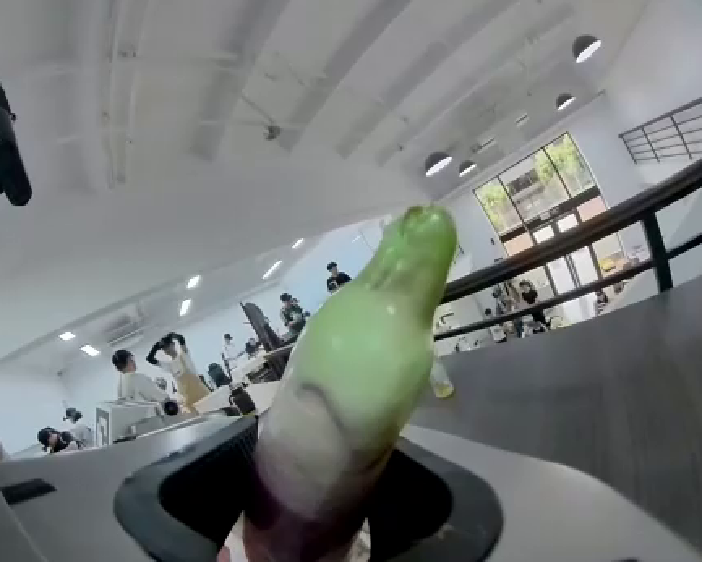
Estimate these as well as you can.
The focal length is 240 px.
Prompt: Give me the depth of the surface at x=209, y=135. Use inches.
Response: Approximately 93.1 inches

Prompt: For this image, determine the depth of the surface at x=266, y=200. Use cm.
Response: Approximately 314.0 centimetres

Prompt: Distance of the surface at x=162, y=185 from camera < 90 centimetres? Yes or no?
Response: No

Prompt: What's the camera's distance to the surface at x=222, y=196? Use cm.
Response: Approximately 266.9 centimetres

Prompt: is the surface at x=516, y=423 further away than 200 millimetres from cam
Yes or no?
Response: Yes

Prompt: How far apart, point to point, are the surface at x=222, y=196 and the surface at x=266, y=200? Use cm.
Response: Approximately 62.5 centimetres

